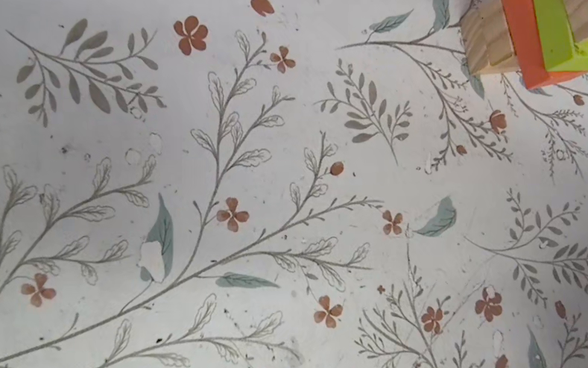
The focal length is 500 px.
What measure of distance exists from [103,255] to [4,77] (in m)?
0.080

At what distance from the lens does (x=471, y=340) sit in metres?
0.267

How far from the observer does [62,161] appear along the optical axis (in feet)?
0.663

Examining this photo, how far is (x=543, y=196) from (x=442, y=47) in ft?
0.321

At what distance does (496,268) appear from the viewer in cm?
28.1

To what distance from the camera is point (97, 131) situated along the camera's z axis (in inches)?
8.26

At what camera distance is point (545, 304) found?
0.952 ft

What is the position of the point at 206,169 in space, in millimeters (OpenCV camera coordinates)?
(-42, -6, 226)

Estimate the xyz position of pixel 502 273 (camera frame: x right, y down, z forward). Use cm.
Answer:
(11.0, 4.6, 28.2)

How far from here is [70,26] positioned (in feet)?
0.698

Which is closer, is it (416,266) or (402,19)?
(416,266)

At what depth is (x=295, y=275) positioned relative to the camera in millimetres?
235

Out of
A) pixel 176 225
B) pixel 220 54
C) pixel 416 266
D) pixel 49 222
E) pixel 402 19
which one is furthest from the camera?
pixel 402 19

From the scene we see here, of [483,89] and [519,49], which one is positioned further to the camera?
[483,89]

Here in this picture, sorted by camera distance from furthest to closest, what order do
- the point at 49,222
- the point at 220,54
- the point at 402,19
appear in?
the point at 402,19, the point at 220,54, the point at 49,222

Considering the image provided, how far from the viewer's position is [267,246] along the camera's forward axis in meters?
0.232

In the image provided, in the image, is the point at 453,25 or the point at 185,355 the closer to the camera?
the point at 185,355

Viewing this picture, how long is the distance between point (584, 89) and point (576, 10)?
10.6 centimetres

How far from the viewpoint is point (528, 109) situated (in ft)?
1.010

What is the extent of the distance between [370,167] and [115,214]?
126 mm

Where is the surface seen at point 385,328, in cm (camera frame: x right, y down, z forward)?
(4.3, 6.7, 24.9)

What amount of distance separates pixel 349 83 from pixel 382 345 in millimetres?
123

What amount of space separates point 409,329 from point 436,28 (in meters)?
0.152
